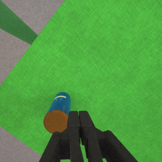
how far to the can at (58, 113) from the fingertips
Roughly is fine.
0.06 m

